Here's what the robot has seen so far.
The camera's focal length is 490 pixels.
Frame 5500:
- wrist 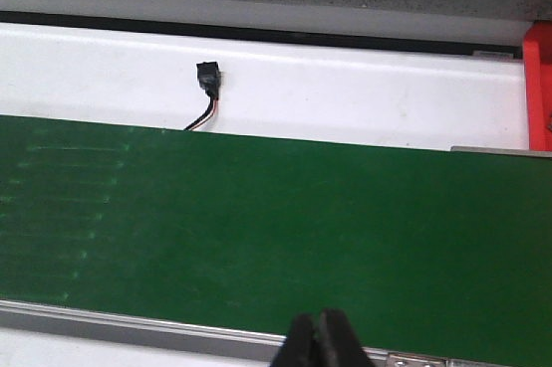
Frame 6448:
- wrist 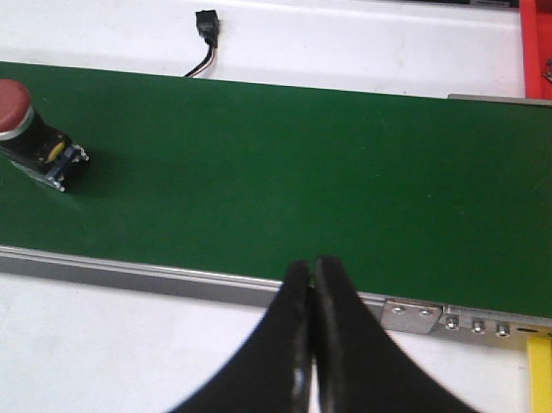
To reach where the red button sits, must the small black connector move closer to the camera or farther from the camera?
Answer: Closer.
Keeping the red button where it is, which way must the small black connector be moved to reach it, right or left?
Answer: Left.
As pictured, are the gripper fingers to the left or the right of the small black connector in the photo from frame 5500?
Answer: Right.
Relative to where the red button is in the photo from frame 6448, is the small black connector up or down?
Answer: Up.
